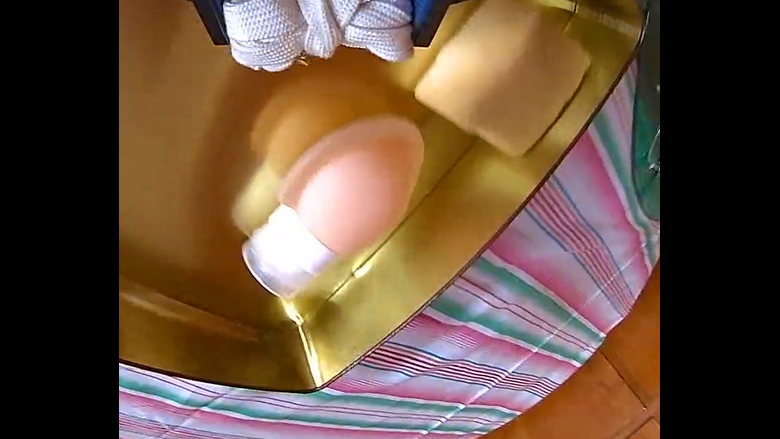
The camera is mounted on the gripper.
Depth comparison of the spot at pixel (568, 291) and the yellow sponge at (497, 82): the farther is the spot at pixel (568, 291).
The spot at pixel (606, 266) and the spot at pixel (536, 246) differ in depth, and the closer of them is the spot at pixel (536, 246).
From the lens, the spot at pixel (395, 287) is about 23.5 centimeters away.
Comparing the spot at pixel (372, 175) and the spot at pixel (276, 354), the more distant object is the spot at pixel (276, 354).
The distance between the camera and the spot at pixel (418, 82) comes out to 19.3 centimeters.
